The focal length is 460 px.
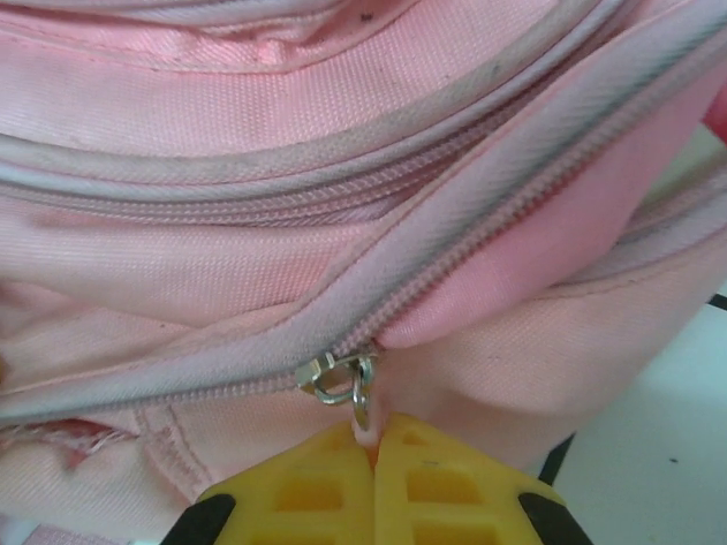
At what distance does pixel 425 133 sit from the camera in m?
0.081

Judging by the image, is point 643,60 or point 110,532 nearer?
point 643,60

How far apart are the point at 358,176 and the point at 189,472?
7.8cm

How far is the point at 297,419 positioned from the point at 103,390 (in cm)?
4.1

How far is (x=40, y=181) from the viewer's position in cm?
8.3

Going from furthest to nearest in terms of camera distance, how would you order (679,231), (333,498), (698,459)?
(698,459) → (679,231) → (333,498)

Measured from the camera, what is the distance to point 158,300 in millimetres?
90

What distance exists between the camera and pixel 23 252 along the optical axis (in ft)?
0.286

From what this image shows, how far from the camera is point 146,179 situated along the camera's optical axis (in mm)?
82

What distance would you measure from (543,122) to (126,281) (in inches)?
3.17

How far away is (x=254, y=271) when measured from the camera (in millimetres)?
87

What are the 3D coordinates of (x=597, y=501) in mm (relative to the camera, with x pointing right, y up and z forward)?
(60, -59, 115)

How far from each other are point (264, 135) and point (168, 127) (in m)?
0.018

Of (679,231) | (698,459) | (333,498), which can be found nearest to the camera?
(333,498)

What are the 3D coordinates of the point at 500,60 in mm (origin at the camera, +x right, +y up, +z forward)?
(24, 37, 79)

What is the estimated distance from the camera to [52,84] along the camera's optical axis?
0.087 m

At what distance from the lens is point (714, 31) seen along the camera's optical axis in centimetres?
7.1

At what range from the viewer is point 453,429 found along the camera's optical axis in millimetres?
105

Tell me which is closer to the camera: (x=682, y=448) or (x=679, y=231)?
(x=679, y=231)

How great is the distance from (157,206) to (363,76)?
0.045 meters

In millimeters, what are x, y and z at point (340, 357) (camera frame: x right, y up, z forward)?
(-4, -16, 85)

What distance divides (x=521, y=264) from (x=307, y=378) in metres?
0.044

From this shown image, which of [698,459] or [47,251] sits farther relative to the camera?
[698,459]
